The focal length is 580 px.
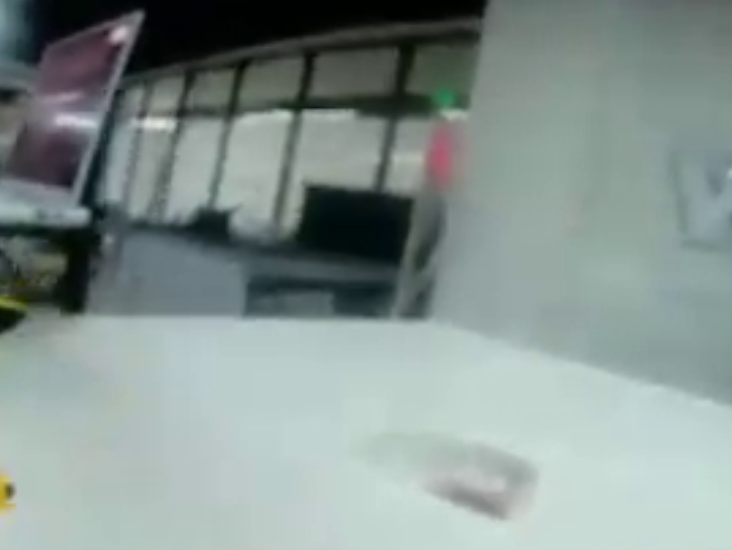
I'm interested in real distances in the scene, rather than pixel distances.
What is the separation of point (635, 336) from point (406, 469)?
2.373 m

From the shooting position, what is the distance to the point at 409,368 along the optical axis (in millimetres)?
762

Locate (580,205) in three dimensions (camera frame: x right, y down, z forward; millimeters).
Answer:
(1014, -339, 2597)

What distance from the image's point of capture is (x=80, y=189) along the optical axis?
57.8 centimetres

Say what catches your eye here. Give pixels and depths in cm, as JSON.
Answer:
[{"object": "bag", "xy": [453, 469], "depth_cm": 41.3}]

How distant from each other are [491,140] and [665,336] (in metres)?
1.298

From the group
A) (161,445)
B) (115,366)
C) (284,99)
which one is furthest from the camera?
(284,99)

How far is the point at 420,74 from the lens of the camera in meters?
3.938

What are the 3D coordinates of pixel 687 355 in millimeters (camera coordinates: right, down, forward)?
(1443, 348, 2300)

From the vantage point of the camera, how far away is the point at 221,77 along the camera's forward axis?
5104 mm

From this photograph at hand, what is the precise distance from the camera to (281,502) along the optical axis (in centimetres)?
32.2

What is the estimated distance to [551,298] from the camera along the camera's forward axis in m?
2.660

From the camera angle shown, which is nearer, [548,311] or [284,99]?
[548,311]

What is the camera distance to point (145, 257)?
251.4 cm

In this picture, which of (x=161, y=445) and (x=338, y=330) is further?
(x=338, y=330)

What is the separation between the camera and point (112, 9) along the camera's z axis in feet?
2.110

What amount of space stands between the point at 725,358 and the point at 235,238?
232.6cm

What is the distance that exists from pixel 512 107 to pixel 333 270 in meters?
1.230
